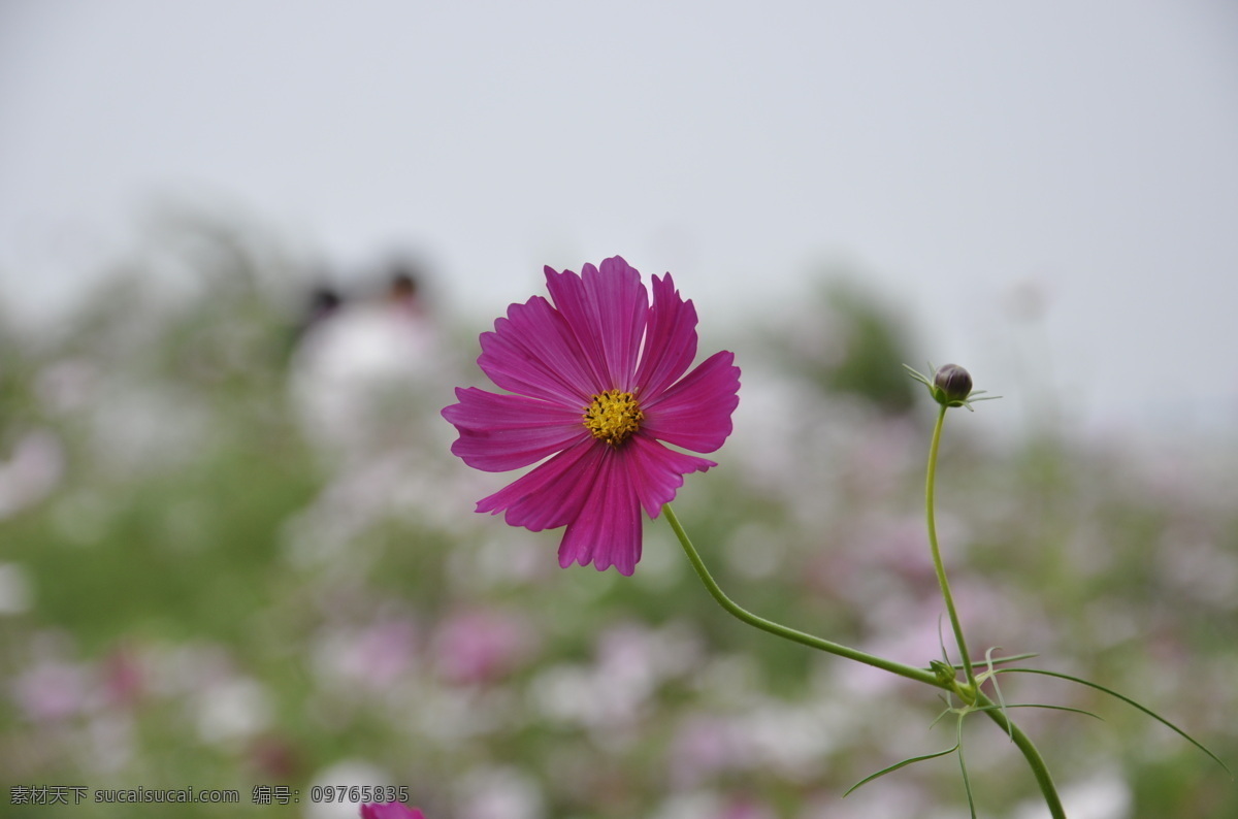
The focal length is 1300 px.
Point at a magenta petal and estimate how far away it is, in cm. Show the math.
Pixel: (509, 429)
Edge pixels: (444, 416), (588, 433)
Size in the image = sqrt((588 - 444)^2 + (433 - 416)^2) = 145 px
Actual size ≈ 3.7 cm
Depth = focal length * actual size / size in the image = 1300 * 3.7 / 145 = 33.2 cm
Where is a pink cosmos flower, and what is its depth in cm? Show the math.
Pixel: (594, 410)
Edge pixels: (559, 563), (639, 273)
Size in the image = sqrt((639 - 559)^2 + (563 - 273)^2) = 301 px
Actual size ≈ 7.5 cm
Depth = focal length * actual size / size in the image = 1300 * 7.5 / 301 = 32.4 cm
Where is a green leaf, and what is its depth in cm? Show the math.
Pixel: (1045, 707)
Edge pixels: (976, 709), (1103, 718)
Size in the image = sqrt((1103 - 976)^2 + (718 - 709)^2) = 127 px
Actual size ≈ 2.6 cm
Depth = focal length * actual size / size in the image = 1300 * 2.6 / 127 = 26.6 cm
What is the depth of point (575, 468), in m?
0.329
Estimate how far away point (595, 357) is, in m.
0.335
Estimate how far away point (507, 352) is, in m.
0.327
